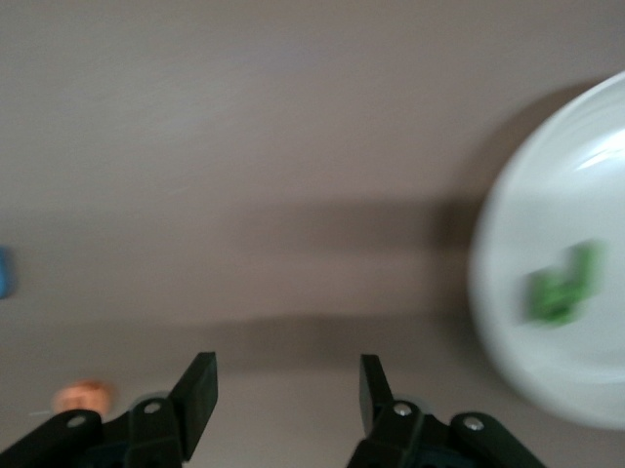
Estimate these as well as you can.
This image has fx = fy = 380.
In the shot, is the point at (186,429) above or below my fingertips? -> below
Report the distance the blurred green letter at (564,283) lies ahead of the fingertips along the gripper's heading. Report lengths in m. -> 0.055 metres
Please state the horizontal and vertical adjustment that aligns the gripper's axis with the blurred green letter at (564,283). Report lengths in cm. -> 15.6 centimetres to the right and 2.6 centimetres up
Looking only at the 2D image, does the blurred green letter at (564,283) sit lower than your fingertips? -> no
